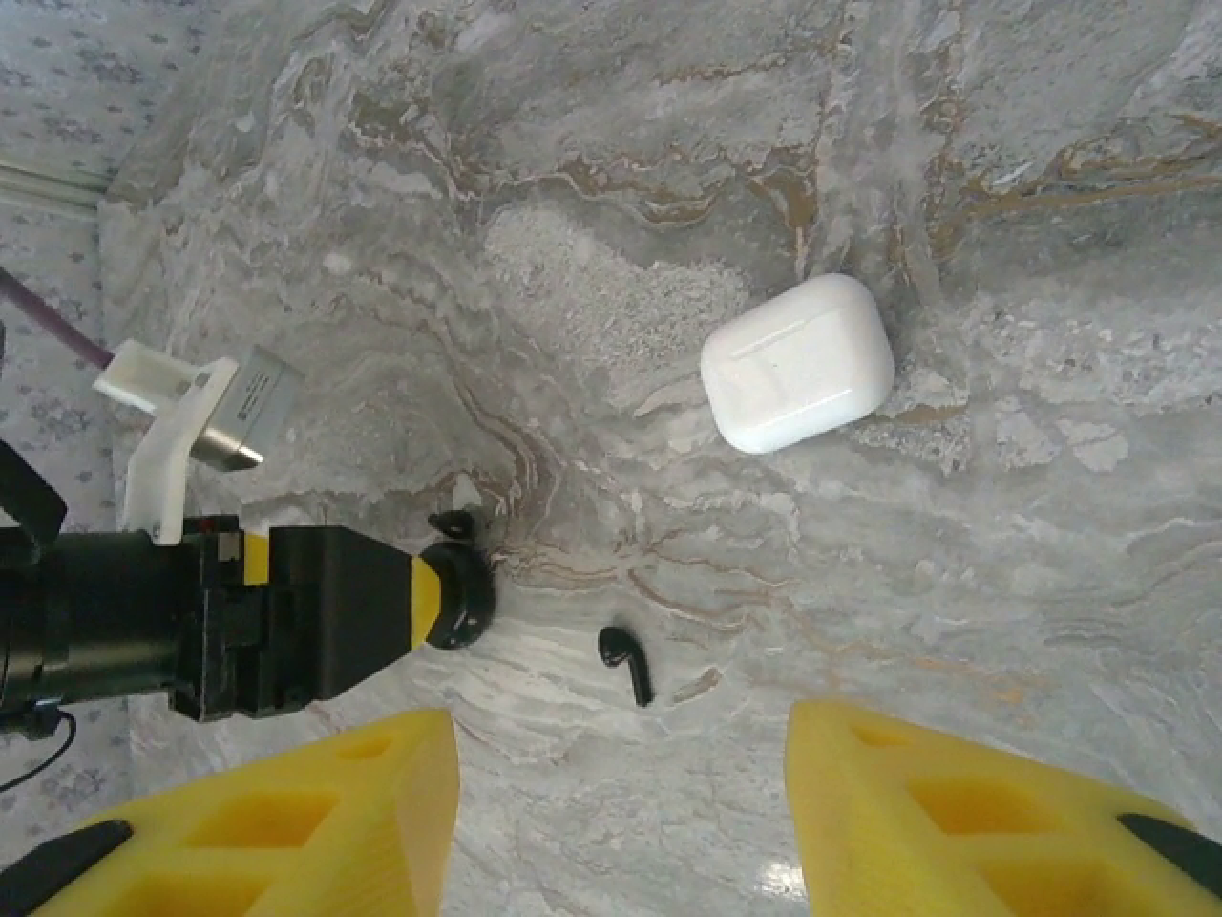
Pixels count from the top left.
### Which side of centre would the white charging case at (x=799, y=367) appear on in a copy of this photo wrongly mirrored left-to-right once, left or right? Return JSON.
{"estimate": "left"}

### If the camera were level and pointing due south, would the white charging case at (x=799, y=367) be toward the east or west? Return JSON.
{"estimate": "west"}

